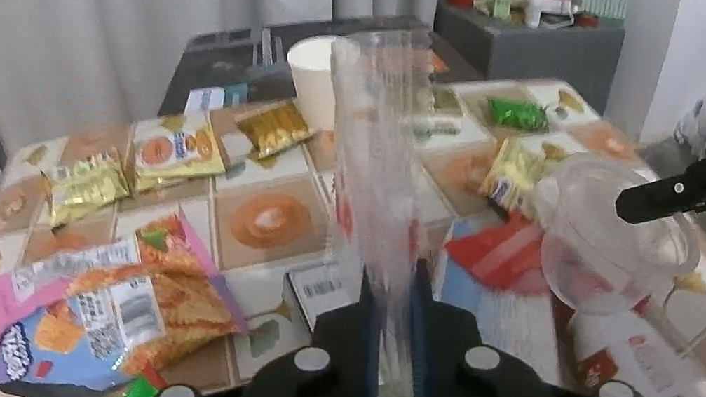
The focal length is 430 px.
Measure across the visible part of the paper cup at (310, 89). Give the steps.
Physical size ~ 9.9 cm
Edges: (310, 130), (311, 37)
Size in the image = sqrt((311 - 310)**2 + (130 - 37)**2) = 93 px
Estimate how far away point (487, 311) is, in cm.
22.2
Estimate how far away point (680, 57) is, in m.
1.200
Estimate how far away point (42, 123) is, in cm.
89.0
